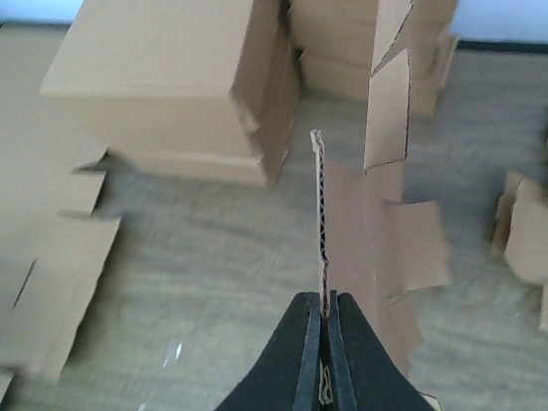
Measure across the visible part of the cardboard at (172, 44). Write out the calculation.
Physical span ≈ 20.2 cm
Endpoints: (64, 40), (273, 48)
Span in pixels = sqrt((273 - 64)^2 + (48 - 40)^2) = 209 px
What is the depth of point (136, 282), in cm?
45.5
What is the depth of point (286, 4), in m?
0.462
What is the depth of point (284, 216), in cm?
46.9
